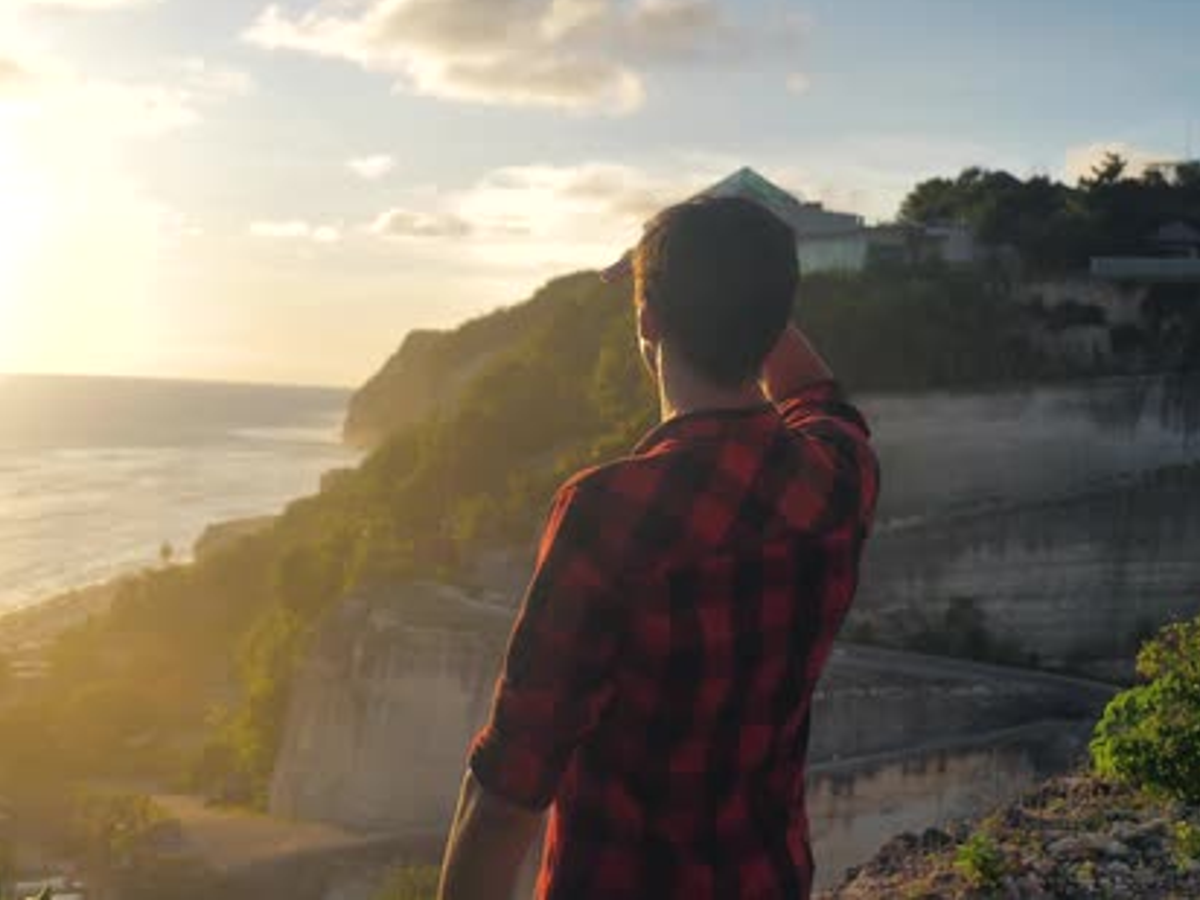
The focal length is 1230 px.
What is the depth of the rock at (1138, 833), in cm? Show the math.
Edges: (1116, 837), (1165, 825)
Actual size ≈ 27.6 cm
Apparent size = √((1165 − 1116)² + (837 − 825)²) = 50 px
Distance from the camera = focal length × actual size / apparent size = 1230 × 27.6 / 50 = 679.0 cm
